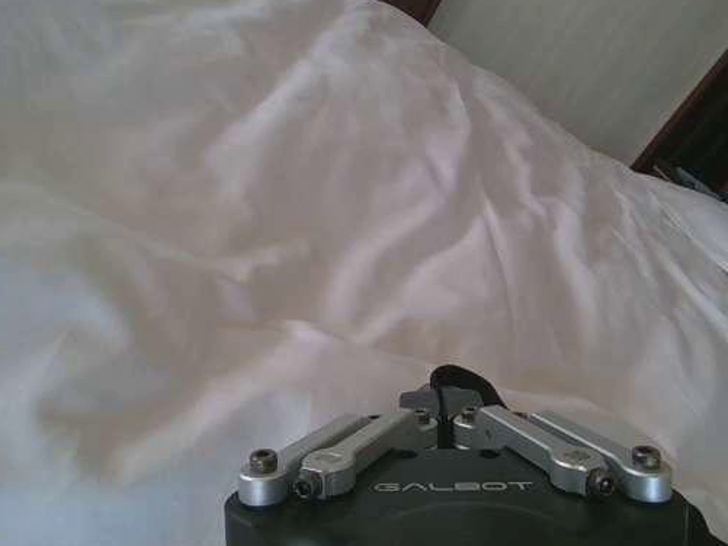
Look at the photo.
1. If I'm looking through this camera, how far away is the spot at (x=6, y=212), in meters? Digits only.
0.215
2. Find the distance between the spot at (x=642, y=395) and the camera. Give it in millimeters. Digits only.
401
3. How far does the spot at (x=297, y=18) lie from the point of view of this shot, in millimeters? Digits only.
736
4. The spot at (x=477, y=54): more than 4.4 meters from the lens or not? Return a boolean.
false
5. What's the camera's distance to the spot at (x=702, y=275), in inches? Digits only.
33.1
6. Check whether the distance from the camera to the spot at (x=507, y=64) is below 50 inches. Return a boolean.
false
